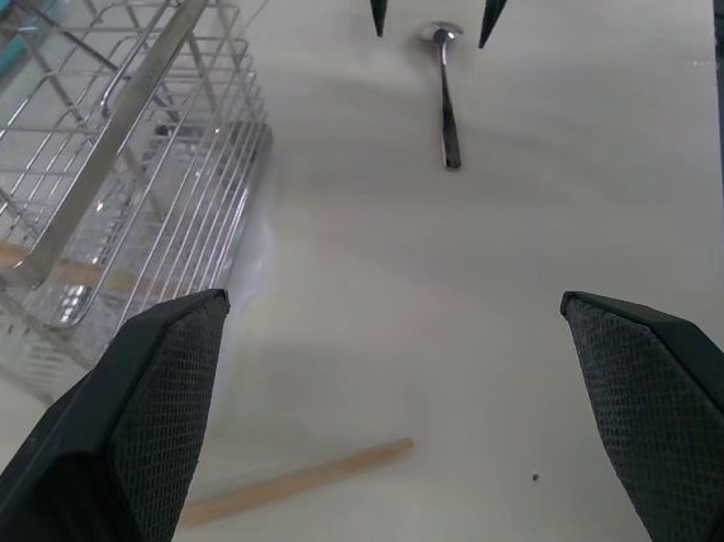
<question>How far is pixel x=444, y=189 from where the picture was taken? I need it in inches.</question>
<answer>12.8</answer>
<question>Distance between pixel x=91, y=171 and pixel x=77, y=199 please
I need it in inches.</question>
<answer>0.4</answer>
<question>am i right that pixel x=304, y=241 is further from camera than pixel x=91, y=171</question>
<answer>yes</answer>
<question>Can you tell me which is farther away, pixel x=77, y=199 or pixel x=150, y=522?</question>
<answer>pixel x=77, y=199</answer>
